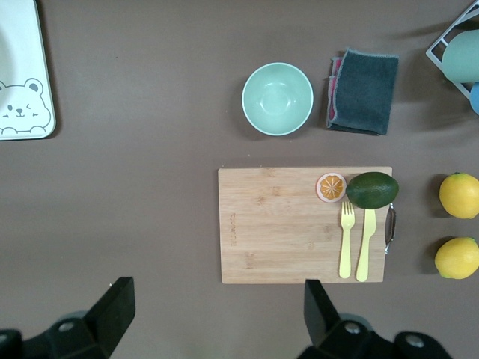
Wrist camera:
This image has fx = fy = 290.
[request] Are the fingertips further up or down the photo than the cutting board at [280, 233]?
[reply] down
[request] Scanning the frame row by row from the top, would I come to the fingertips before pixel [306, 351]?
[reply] yes
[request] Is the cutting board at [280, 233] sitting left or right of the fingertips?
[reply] right
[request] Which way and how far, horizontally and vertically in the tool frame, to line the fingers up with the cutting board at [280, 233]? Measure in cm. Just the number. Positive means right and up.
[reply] [9.1, -9.2]
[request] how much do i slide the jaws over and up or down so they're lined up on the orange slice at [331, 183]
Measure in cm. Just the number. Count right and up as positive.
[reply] [18.5, 1.0]
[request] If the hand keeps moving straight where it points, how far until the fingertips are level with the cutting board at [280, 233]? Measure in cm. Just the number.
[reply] 39.9
